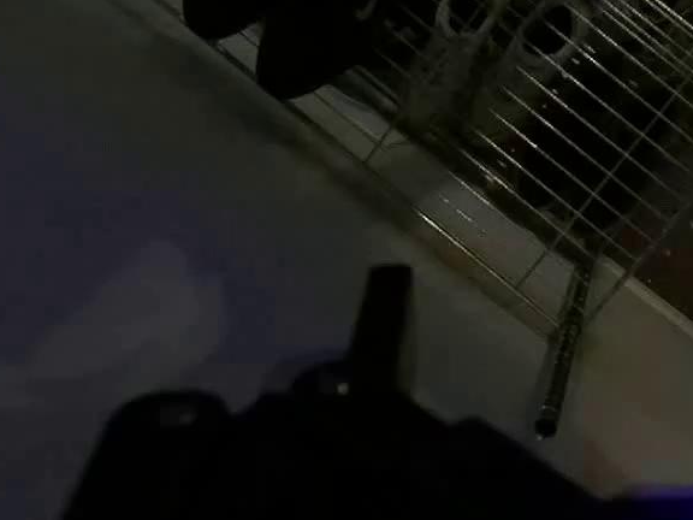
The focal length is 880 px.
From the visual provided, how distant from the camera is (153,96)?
102.5 centimetres

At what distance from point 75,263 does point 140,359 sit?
0.331 feet

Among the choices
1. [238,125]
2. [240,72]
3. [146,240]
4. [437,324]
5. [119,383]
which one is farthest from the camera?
[240,72]

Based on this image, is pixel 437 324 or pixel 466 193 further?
pixel 466 193

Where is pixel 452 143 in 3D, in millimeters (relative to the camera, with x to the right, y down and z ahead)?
(171, -186, 1400)

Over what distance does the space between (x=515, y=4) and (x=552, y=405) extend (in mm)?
771

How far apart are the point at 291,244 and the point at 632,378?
0.570m

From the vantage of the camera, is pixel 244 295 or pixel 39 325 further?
pixel 244 295

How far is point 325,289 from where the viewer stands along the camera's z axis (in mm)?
867

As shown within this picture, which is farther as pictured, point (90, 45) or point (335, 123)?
point (335, 123)

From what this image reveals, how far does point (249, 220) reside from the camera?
0.901 m

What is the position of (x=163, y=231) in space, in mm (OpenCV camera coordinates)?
(-153, -25, 789)

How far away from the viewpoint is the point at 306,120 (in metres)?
1.250

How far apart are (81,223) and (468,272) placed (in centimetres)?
53.6

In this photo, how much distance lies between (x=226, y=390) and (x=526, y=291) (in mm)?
630

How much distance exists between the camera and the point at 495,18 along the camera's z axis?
1353 mm

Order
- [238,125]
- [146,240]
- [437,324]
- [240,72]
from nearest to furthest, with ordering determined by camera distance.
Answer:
[146,240] < [437,324] < [238,125] < [240,72]

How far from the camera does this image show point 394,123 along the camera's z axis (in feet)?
4.486

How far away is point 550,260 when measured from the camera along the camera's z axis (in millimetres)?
1408

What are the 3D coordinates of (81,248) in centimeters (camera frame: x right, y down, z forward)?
(-19.4, -0.9, 69.9)

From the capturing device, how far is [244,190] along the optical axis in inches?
37.55

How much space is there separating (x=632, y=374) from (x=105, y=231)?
2.558 feet

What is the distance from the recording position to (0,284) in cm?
61.6
